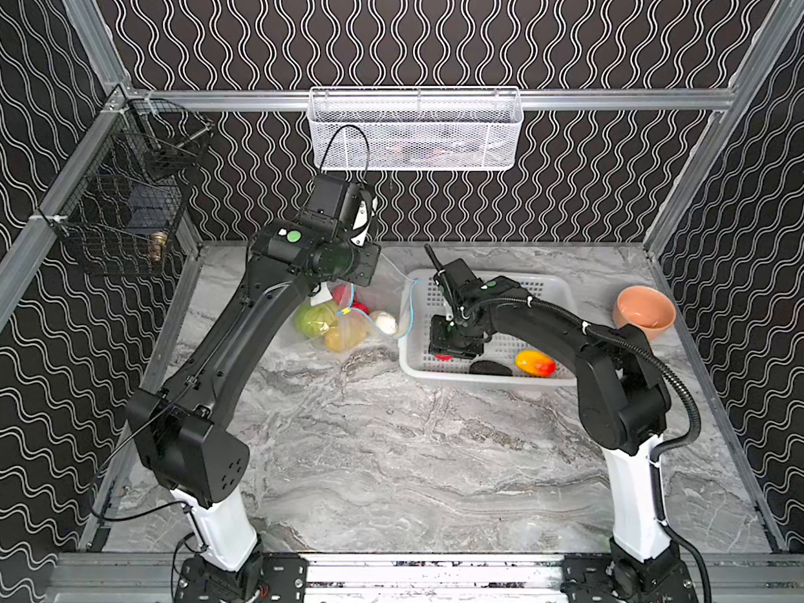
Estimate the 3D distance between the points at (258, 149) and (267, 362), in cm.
46.7
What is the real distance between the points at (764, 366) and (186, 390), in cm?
95.9
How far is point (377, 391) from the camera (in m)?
0.97
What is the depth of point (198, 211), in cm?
120.0
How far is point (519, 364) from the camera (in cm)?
97.0
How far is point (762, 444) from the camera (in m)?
0.89
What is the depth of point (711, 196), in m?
1.06
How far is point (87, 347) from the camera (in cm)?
85.7
